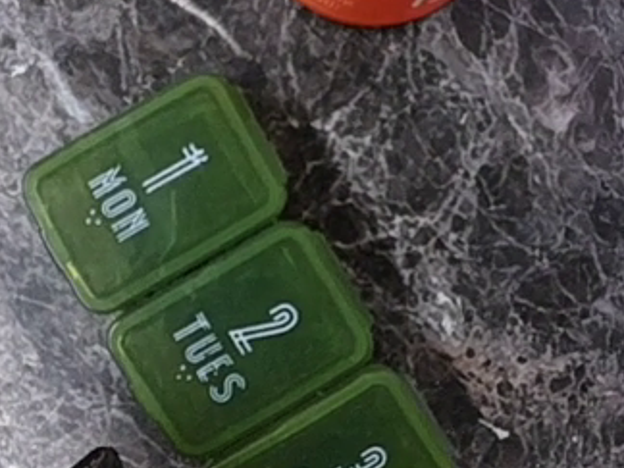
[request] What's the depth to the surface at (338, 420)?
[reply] 11.1 centimeters
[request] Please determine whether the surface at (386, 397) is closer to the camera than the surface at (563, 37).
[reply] yes
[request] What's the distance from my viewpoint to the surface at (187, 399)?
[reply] 10.8 centimeters
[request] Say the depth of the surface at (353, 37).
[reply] 13.6 centimeters
